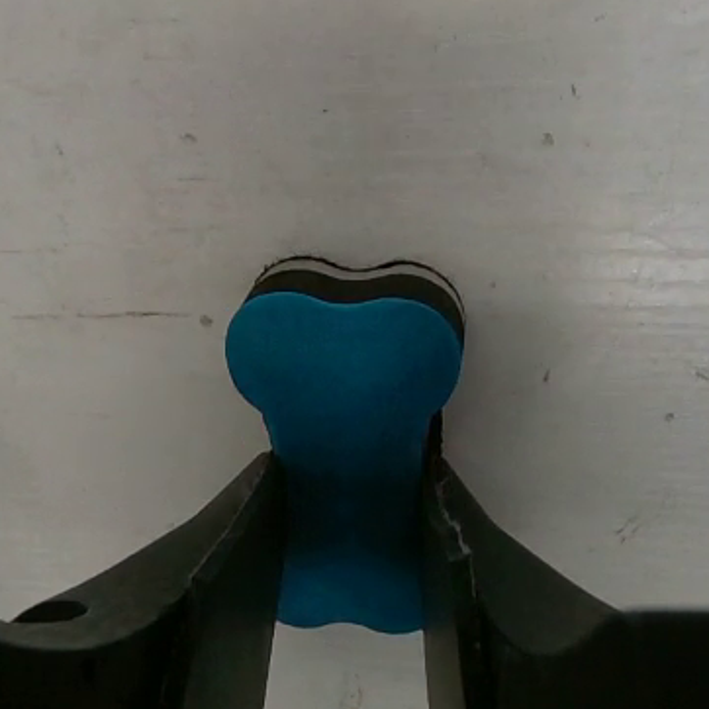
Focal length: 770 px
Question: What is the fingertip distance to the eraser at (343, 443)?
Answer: Around 21 millimetres

